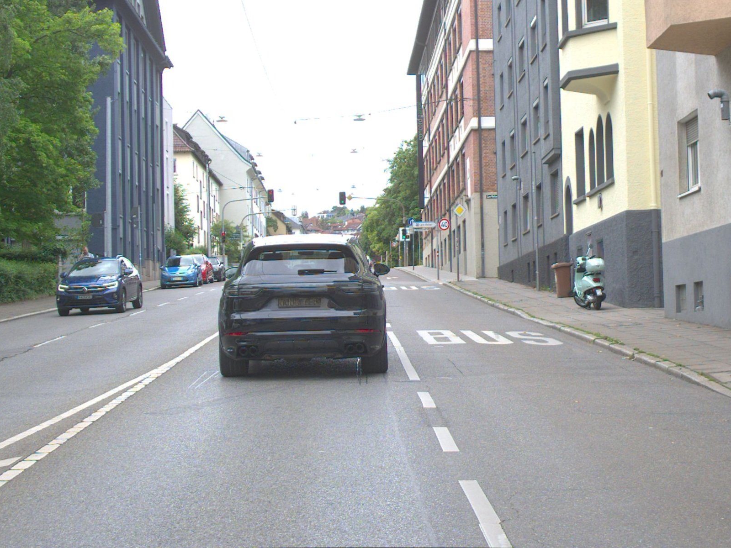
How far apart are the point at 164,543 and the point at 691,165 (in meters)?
21.0

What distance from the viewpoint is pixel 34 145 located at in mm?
51033

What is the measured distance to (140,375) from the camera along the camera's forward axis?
19.6m

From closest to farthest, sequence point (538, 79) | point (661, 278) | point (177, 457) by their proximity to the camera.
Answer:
point (177, 457) → point (661, 278) → point (538, 79)

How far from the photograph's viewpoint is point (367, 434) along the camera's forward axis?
1313cm

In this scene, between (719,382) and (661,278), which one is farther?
(661,278)

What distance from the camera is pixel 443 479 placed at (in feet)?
34.9

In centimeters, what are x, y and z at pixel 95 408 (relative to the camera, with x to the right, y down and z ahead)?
(-268, 133, 1556)

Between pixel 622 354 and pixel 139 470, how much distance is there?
40.8 feet

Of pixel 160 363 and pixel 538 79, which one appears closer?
pixel 160 363

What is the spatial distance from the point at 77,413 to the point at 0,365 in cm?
823

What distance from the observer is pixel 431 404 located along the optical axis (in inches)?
607

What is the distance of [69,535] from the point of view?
29.0 feet

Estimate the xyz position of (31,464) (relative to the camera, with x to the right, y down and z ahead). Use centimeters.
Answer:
(-249, 141, 1170)

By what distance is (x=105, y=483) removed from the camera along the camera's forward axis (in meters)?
10.7

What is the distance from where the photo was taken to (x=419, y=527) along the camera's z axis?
894cm

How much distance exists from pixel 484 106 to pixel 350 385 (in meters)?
59.7

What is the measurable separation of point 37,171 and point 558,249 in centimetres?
1933

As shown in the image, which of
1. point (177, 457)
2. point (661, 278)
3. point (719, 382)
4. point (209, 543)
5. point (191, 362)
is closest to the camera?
point (209, 543)

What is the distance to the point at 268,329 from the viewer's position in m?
17.4

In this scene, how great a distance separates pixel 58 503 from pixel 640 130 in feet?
84.1

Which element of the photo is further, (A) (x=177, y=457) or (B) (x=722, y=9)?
(B) (x=722, y=9)

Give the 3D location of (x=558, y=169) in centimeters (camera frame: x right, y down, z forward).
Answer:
(594, -321, 4812)
